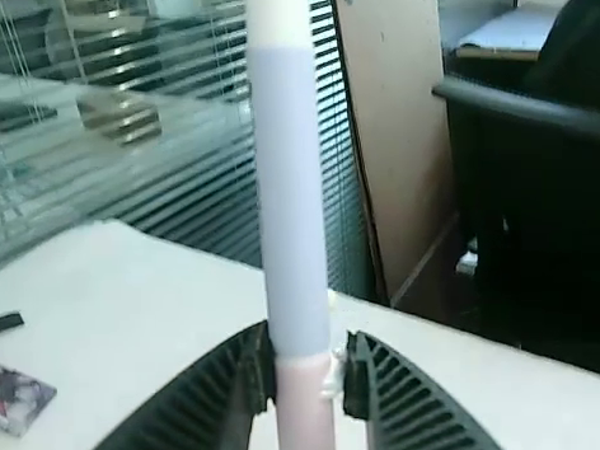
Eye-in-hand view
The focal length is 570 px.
nearer the camera? the spot at pixel (6, 248) or the spot at pixel (427, 101)

The spot at pixel (6, 248).

the camera and the spot at pixel (357, 322) less than 20 centimeters apart?

No.

Looking at this photo, what's the depth of the spot at pixel (365, 122), in centimeters?

109 centimeters.

Quick check: how far is the spot at pixel (427, 101) from the spot at pixel (365, 122), in centimeters?

27 centimeters.

What distance separates the spot at pixel (342, 230) from the camera, in centimeters?

119 centimeters.

